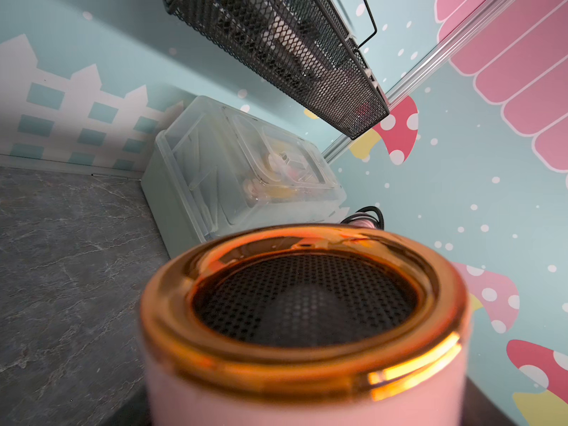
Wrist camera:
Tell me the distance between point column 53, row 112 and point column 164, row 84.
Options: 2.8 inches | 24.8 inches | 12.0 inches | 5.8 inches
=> 5.8 inches
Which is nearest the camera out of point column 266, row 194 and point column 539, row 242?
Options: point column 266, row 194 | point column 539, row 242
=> point column 266, row 194
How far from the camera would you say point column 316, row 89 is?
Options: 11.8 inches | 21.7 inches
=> 11.8 inches
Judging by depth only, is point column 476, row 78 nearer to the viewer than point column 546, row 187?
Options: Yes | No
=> No
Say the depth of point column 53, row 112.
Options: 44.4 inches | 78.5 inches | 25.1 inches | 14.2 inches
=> 14.2 inches
